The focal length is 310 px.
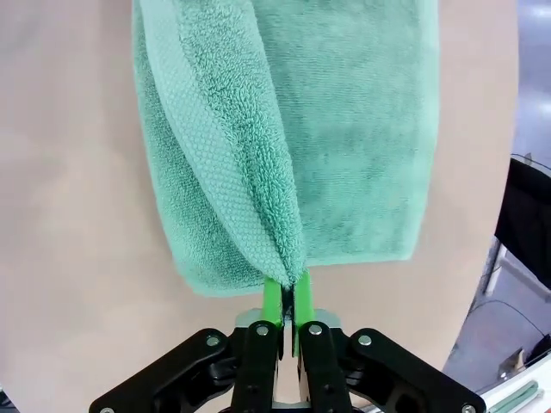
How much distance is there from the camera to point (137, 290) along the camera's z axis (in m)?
0.219

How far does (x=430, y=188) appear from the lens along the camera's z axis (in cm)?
22.9

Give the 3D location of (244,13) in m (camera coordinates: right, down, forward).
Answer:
(-0.014, -0.088, 0.118)

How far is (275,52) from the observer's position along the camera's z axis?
0.562ft

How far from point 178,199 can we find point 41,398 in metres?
0.345

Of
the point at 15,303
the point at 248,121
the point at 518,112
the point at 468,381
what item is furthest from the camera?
the point at 468,381

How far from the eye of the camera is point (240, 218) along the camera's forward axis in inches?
5.12

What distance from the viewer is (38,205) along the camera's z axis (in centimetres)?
18.2

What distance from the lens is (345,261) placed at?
235mm

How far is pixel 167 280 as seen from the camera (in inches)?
8.67

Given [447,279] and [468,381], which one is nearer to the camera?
[447,279]

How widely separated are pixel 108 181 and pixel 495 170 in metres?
0.316

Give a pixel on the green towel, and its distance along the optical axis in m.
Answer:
(326, 128), 0.194 m

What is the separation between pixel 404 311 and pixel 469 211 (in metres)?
0.113

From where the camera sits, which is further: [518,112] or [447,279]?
[518,112]

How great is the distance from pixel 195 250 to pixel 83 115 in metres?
0.116

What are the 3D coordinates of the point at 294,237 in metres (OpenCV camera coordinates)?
(0.008, 0.010, 0.134)

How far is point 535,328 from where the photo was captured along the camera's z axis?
6.518 ft
